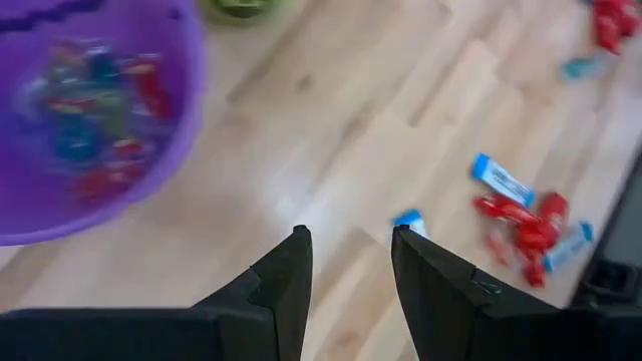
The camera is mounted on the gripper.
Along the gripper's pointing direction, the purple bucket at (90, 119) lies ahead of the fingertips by 16.3 centimeters.
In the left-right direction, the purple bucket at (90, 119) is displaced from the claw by 19.8 centimeters left.
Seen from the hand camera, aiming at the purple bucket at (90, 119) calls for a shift up.
